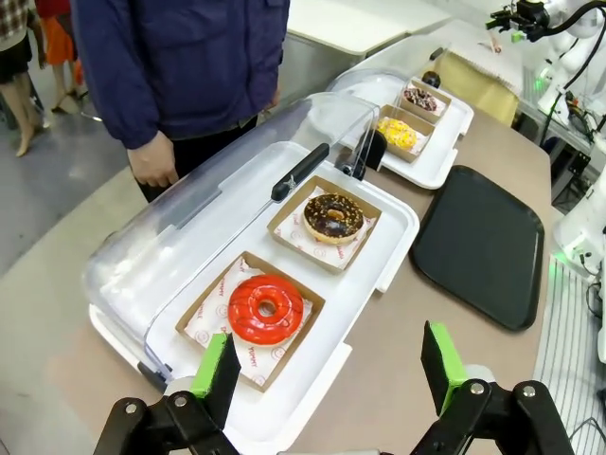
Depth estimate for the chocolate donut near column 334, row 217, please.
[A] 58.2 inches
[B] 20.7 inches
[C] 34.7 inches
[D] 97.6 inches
[B]
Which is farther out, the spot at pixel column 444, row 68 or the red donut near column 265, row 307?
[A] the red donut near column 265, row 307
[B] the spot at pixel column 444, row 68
[B]
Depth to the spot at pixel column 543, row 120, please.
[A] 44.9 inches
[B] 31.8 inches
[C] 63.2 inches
[A]
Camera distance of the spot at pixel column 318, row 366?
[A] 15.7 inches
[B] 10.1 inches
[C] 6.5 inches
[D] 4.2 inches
[A]
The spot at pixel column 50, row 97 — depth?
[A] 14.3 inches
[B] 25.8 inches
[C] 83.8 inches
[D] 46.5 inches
[C]
